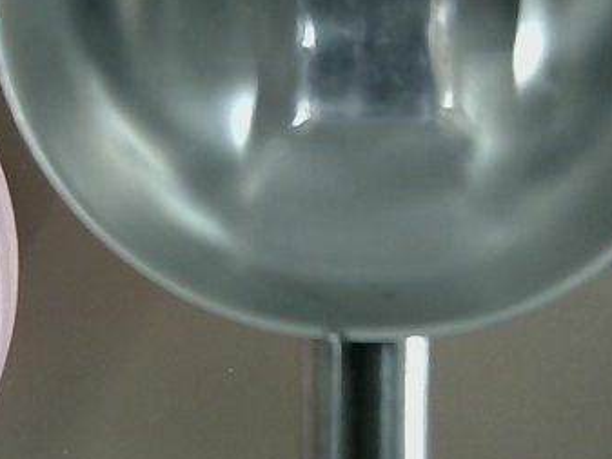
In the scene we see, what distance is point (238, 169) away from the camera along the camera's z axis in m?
0.13

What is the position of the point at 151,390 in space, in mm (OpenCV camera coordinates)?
(-57, 60, 308)

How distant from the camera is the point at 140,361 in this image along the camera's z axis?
30.7 centimetres

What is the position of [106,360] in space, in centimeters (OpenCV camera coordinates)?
(-7.3, 4.8, 30.6)

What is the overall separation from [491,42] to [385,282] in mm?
45

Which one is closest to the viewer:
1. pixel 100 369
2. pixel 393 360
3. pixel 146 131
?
pixel 393 360

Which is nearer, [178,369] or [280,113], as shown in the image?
[280,113]

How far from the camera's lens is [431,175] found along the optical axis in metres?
0.13

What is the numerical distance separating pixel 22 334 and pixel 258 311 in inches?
8.43

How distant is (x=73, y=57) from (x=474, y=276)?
69mm

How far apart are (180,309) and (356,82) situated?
7.29 inches

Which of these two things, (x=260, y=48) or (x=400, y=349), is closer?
(x=400, y=349)

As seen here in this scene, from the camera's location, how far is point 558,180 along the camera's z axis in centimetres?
13.2

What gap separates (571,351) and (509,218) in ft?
0.65

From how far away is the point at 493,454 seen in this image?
1.035ft

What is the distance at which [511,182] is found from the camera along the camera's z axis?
0.13 metres

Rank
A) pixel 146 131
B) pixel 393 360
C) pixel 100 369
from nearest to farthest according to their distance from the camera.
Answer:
1. pixel 393 360
2. pixel 146 131
3. pixel 100 369

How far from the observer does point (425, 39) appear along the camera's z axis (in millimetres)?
136

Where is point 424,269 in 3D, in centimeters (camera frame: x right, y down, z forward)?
(1.8, 0.6, 12.7)

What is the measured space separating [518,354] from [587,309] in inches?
1.17

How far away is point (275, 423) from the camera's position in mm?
311

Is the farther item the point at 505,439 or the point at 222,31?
the point at 505,439

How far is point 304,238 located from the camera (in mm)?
129
